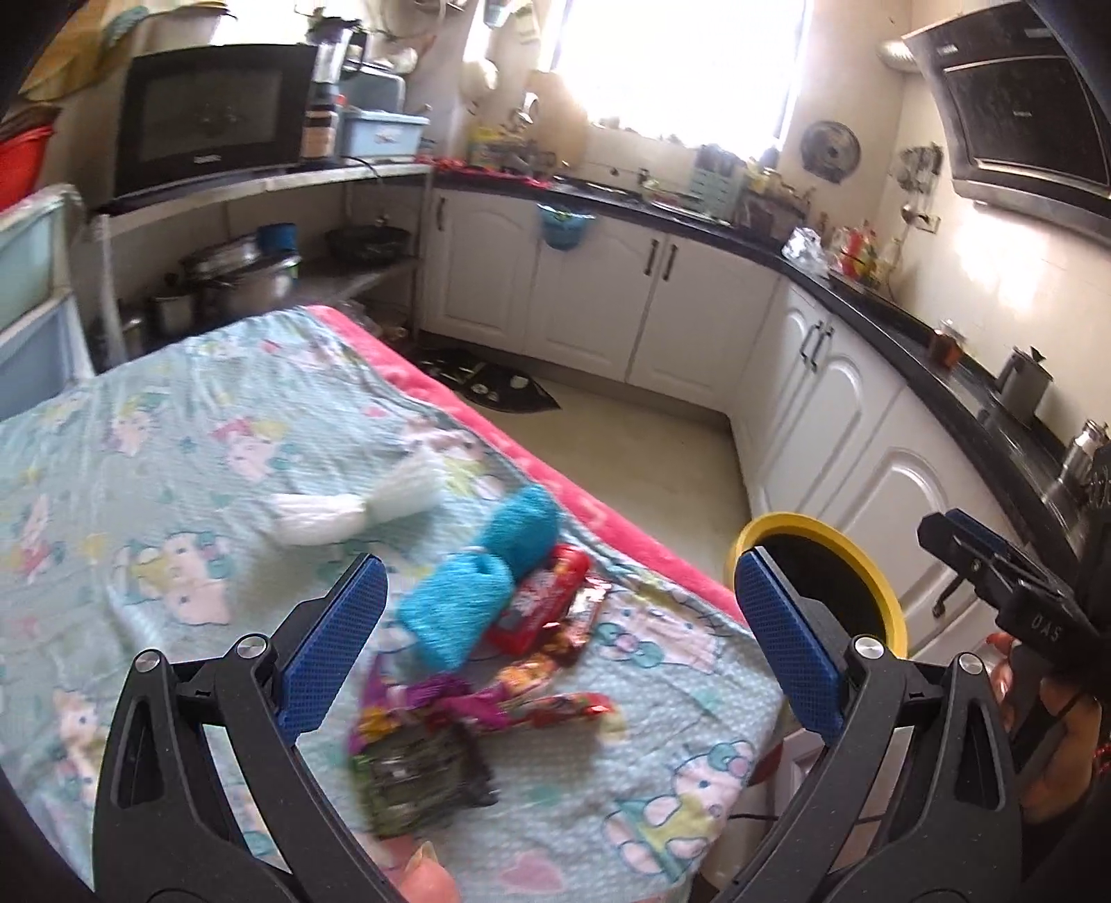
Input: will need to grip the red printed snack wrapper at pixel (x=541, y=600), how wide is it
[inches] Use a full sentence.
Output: In reality, the red printed snack wrapper at pixel (x=541, y=600) is 1.4 in wide.
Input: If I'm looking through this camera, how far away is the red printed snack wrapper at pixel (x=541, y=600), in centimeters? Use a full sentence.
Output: The depth of the red printed snack wrapper at pixel (x=541, y=600) is 26.4 cm.
